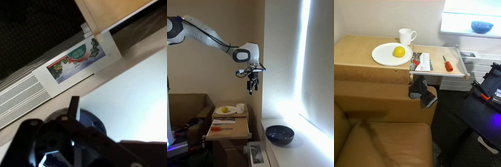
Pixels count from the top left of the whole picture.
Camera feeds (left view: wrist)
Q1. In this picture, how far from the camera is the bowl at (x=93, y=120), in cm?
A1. 46.8 centimetres

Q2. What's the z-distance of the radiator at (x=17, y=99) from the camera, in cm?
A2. 64.0 centimetres

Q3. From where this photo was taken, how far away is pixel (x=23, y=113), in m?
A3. 0.662 metres

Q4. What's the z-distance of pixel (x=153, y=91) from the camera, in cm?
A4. 49.5 centimetres

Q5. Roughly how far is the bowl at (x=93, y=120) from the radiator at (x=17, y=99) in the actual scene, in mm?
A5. 318 millimetres

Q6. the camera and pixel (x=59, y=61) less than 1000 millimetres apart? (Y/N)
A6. Y

